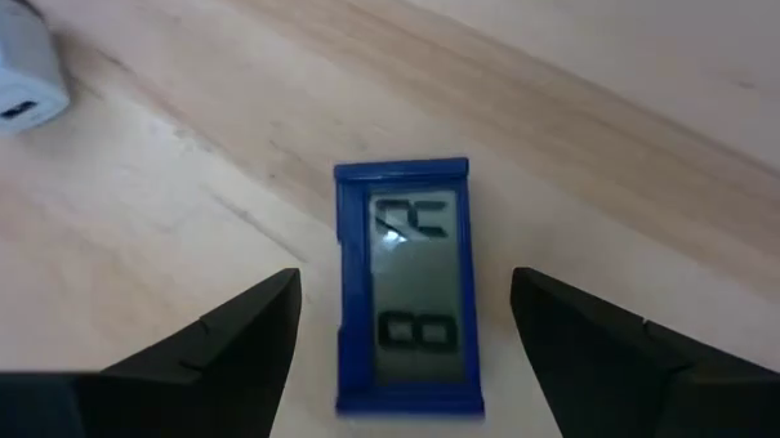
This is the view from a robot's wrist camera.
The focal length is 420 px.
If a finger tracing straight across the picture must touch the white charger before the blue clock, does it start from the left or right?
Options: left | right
left
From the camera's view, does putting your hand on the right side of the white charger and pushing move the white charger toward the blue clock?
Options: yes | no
no
